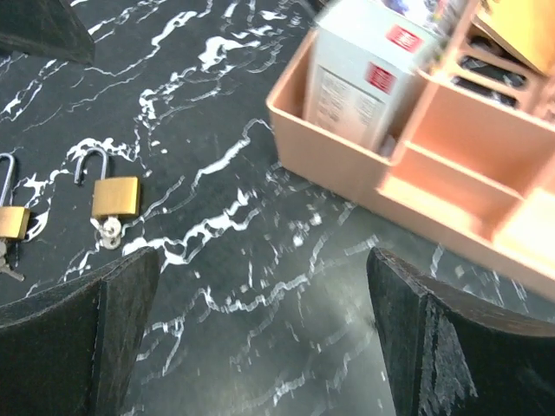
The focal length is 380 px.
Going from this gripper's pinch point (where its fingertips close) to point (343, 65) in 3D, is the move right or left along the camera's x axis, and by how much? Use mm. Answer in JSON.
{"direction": "right", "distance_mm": 42}

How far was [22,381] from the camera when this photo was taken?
70 mm

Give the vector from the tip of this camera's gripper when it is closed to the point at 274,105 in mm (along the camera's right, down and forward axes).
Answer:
(5, -82, 83)

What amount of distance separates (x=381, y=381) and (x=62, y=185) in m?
0.300

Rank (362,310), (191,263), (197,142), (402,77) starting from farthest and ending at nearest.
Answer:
(197,142) > (191,263) > (362,310) > (402,77)

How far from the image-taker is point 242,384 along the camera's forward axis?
0.872 ft

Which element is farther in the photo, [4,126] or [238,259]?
[4,126]

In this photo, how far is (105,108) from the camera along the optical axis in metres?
0.343

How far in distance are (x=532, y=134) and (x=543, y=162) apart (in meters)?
0.017

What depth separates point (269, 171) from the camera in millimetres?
311

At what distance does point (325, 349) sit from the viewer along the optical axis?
268mm

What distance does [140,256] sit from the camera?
0.133 metres

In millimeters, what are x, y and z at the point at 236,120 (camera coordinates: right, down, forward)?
(-36, -76, 327)

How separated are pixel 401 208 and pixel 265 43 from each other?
20.2cm

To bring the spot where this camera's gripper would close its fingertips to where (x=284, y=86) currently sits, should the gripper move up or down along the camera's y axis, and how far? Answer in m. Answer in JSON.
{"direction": "up", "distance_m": 0.094}

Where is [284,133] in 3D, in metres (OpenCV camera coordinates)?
(0.005, -0.049, 0.248)

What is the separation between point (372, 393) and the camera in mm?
257

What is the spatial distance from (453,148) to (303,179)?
0.113m

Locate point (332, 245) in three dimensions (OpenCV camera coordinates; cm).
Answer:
(4.2, 2.9, 28.9)

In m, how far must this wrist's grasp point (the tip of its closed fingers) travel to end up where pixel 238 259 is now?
0.147

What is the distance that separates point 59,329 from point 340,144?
176mm

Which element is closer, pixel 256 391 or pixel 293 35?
pixel 256 391

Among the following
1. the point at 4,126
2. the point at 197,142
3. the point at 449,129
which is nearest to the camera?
the point at 449,129

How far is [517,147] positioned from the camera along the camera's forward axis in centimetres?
23.2

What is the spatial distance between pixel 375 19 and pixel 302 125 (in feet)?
0.222

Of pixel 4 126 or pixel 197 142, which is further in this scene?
pixel 4 126

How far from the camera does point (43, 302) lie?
88 mm
